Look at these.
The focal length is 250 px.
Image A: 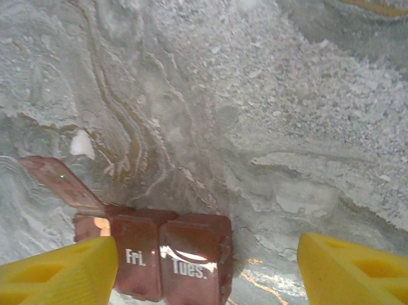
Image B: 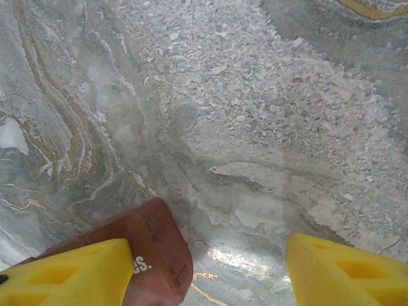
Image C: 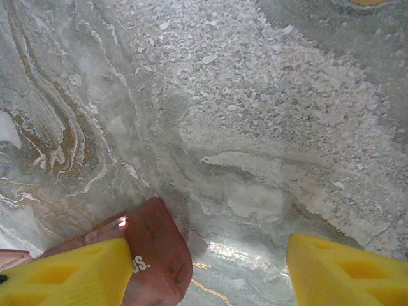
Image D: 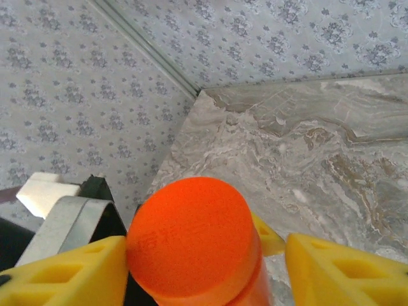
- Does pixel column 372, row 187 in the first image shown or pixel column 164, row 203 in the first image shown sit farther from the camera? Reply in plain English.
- For pixel column 372, row 187 in the first image shown versus pixel column 164, row 203 in the first image shown, the deeper object is pixel column 164, row 203 in the first image shown.
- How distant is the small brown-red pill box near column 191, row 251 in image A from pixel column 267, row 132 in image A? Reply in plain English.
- Taking depth into account, pixel column 267, row 132 in image A and the small brown-red pill box near column 191, row 251 in image A are 61 mm apart.
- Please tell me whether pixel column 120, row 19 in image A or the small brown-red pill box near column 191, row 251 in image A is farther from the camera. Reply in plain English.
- Given pixel column 120, row 19 in image A and the small brown-red pill box near column 191, row 251 in image A, the farther one from the lens is pixel column 120, row 19 in image A.
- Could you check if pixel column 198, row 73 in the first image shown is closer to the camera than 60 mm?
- No.
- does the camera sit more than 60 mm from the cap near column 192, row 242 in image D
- Yes.
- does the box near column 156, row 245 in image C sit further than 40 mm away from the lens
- Yes.
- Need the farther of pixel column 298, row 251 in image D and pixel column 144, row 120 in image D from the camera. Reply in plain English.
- Between pixel column 298, row 251 in image D and pixel column 144, row 120 in image D, the object deeper in the scene is pixel column 144, row 120 in image D.
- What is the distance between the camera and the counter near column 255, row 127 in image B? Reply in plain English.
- The camera is separated from the counter near column 255, row 127 in image B by 95 mm.
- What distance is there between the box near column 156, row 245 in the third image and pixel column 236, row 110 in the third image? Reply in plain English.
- A string stretched from the box near column 156, row 245 in the third image to pixel column 236, row 110 in the third image would measure 59 mm.
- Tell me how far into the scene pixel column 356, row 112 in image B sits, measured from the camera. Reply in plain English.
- Relative to the camera, pixel column 356, row 112 in image B sits at a depth of 85 mm.
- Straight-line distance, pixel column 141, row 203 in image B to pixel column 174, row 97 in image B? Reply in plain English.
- Going straight from pixel column 141, row 203 in image B to pixel column 174, row 97 in image B covers 50 mm.
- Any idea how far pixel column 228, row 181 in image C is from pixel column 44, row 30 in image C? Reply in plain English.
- The actual distance between pixel column 228, row 181 in image C and pixel column 44, row 30 in image C is close to 109 mm.
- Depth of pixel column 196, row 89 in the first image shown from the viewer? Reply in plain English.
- The z-distance from the camera to pixel column 196, row 89 in the first image shown is 124 mm.
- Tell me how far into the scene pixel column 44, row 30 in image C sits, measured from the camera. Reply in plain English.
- The camera's distance to pixel column 44, row 30 in image C comes out to 114 mm.
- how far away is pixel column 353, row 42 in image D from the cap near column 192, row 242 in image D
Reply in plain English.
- Taking depth into account, the cap near column 192, row 242 in image D and pixel column 353, row 42 in image D are 497 mm apart.
